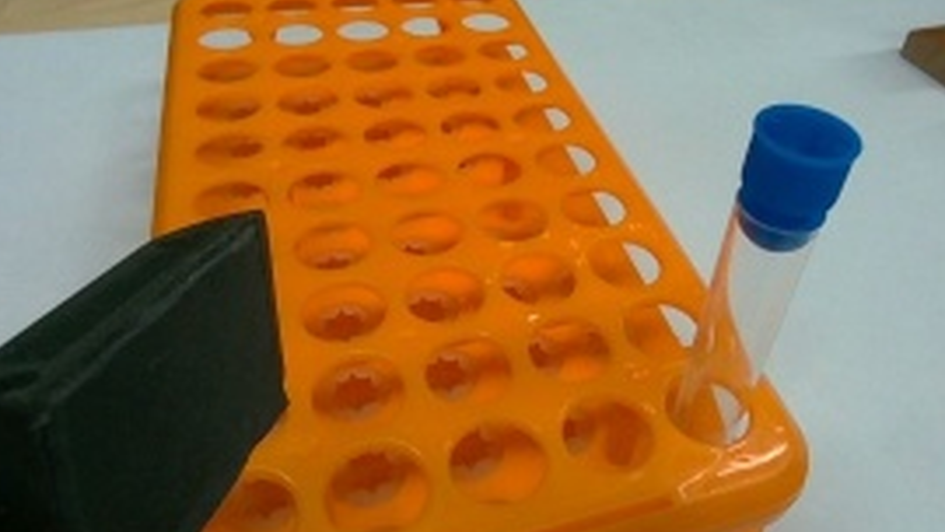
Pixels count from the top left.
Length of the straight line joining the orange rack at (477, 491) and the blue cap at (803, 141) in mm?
86
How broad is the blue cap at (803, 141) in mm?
15
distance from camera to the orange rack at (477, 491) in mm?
142
